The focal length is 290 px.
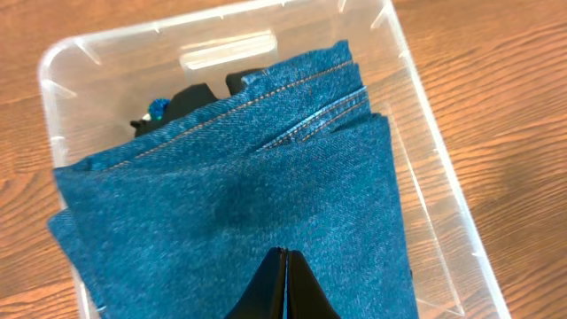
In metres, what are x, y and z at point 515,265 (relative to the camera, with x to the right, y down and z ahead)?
(0.277, 0.126, 0.342)

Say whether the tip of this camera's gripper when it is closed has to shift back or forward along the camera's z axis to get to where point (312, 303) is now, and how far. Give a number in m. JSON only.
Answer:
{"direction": "back", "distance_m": 0.035}

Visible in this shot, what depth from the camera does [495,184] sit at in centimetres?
35.9

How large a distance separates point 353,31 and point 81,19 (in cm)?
33.8

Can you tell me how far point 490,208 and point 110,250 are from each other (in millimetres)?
404

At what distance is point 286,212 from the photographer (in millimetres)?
200

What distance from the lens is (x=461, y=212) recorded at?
210mm

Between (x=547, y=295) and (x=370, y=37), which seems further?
(x=547, y=295)

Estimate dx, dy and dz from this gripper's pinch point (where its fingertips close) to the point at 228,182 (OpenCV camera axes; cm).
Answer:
(-3.8, -1.8, 10.0)

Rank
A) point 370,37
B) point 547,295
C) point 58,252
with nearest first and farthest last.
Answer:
1. point 370,37
2. point 58,252
3. point 547,295

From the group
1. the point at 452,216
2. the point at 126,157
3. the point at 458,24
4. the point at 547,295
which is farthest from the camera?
the point at 458,24

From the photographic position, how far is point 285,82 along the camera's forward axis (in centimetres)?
21.7

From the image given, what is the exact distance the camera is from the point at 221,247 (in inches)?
7.66

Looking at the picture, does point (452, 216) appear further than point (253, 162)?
Yes

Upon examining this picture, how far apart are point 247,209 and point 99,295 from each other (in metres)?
0.108

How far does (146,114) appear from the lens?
317 millimetres

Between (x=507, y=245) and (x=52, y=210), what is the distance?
1.745 ft

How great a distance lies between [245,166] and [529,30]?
18.23 inches

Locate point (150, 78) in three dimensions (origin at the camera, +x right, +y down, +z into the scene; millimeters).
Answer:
(-127, -77, 269)

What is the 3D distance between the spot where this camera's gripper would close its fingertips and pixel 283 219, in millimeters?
104

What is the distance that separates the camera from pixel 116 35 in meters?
0.216

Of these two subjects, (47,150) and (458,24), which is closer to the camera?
(47,150)

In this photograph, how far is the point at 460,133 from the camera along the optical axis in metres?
0.367

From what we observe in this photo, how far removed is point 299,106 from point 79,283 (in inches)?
7.56

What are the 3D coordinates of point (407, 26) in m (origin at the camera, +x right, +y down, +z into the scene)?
(0.166, -0.183, 0.389)

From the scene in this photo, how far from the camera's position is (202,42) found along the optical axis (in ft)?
0.809

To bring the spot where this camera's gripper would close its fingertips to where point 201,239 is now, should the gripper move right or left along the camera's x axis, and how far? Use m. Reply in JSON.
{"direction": "left", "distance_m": 0.055}
